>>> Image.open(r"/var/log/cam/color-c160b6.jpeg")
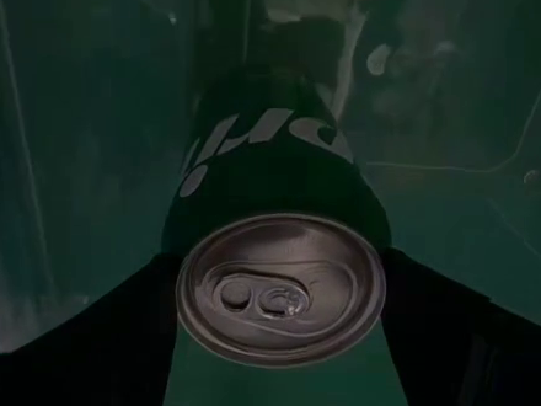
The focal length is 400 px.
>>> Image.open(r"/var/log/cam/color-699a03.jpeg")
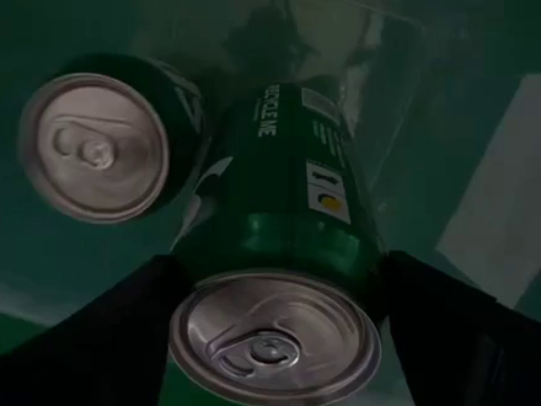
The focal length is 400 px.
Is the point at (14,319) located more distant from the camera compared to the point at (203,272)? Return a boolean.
True
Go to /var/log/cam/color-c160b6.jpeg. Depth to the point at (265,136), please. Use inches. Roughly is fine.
From where the picture was taken, the point at (265,136) is about 4 inches away.
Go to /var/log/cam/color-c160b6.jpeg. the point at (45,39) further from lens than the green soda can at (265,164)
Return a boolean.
True
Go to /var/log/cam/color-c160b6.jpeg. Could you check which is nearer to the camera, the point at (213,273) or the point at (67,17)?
Depth-wise, of the point at (213,273) and the point at (67,17), the nearer is the point at (213,273).
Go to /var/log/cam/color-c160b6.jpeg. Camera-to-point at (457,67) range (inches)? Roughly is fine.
Seen from the camera, the point at (457,67) lies at a depth of 7 inches.
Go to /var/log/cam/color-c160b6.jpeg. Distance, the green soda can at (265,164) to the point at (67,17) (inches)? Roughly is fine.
The straight-line distance between the green soda can at (265,164) and the point at (67,17) is 5 inches.
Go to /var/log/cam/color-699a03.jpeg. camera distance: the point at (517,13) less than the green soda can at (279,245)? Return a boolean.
False
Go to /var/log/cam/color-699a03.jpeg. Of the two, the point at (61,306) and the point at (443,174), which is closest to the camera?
Between the point at (443,174) and the point at (61,306), the nearer to the camera turns out to be the point at (443,174).
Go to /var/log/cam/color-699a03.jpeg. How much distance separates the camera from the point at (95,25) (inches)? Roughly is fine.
From where the picture was taken, the point at (95,25) is about 9 inches away.
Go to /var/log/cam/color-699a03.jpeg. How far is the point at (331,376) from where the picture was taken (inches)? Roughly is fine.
The point at (331,376) appears at a camera distance of 4 inches.
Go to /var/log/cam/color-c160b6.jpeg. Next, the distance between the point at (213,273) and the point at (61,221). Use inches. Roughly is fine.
A straight line from the point at (213,273) to the point at (61,221) would be 6 inches long.
